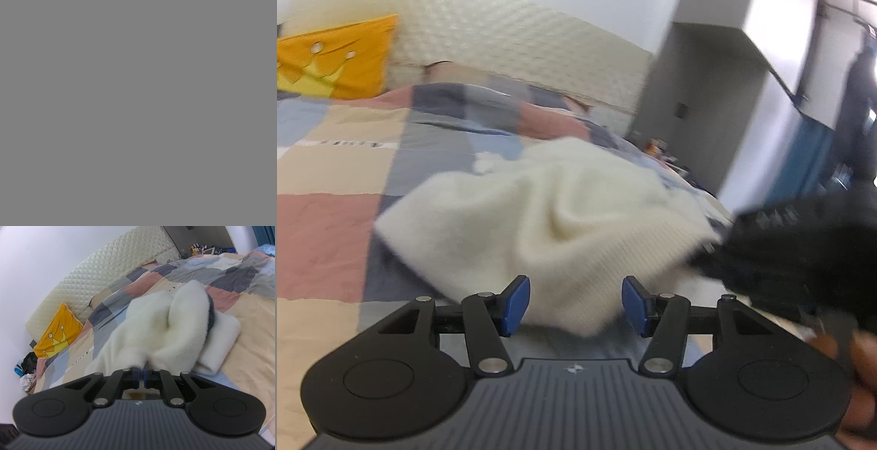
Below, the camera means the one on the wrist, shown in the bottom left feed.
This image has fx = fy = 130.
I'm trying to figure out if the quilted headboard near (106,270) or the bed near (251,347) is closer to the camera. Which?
bed
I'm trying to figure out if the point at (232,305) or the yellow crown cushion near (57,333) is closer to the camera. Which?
point at (232,305)
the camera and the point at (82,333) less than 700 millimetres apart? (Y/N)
N
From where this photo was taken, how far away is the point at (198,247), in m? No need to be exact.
0.97
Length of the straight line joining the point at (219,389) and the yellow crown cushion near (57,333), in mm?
1200
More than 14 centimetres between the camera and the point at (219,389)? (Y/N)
N
